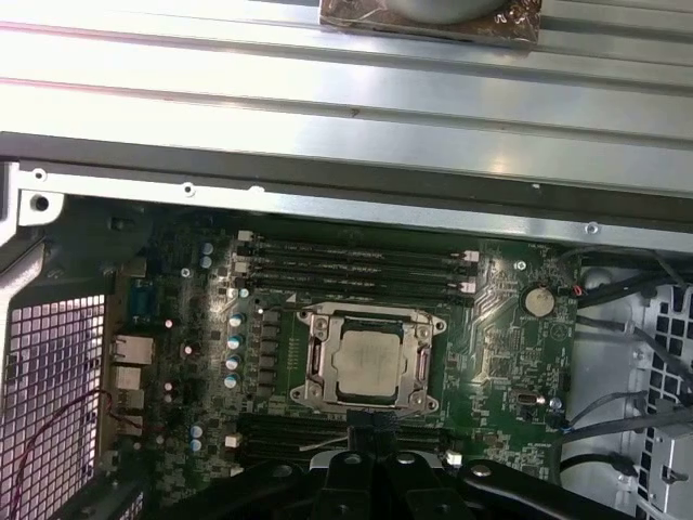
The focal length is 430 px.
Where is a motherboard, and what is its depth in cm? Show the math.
Location: (285, 324)
Opposite edges: (116, 353), (568, 382)
Span in pixels = √((568 - 116)² + (382 - 353)²) = 453 px
Actual span ≈ 30.3 cm
Distance = focal length × actual span / span in pixels = 430 × 30.3 / 453 = 28.8 cm
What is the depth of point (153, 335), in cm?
27.3
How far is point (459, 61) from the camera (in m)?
0.320
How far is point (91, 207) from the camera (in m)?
0.182
